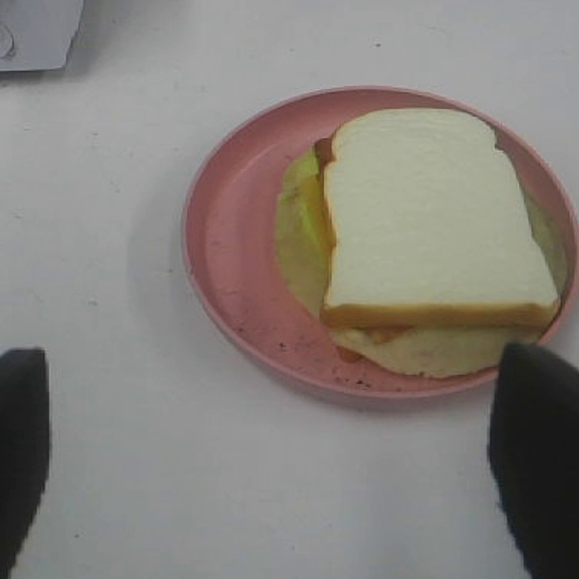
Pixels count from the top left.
Distance from the jaw tips to the round pink plate at (232, 249) along the approach axis?
A: 981 millimetres
B: 287 millimetres
C: 432 millimetres
D: 651 millimetres
=> B
Check whether the sandwich at (438, 234) sits less than 130 millimetres away from the jaw tips.
A: Yes
B: No
=> B
Align with the round pink plate at (232, 249): left or right?
A: left
B: right
=> A
